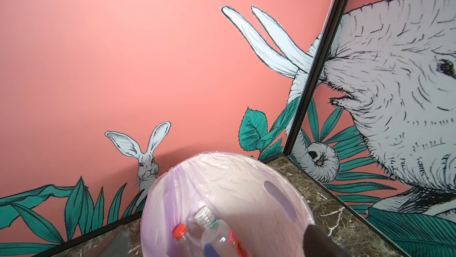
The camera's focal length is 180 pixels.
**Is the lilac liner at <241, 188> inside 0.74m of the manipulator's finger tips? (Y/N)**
Y.

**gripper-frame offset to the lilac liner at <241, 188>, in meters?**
0.067m right, then 0.211m down, then 0.259m forward.

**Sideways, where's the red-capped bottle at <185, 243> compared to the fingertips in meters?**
0.063m left.

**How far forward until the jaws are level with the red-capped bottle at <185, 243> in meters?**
About 0.196m.

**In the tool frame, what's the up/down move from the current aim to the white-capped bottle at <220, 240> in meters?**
0.253m down.

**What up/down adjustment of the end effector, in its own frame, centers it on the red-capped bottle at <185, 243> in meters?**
0.302m down.

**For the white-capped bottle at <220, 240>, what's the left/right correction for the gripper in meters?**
0.015m right.

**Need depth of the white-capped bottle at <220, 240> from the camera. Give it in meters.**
About 0.357m.

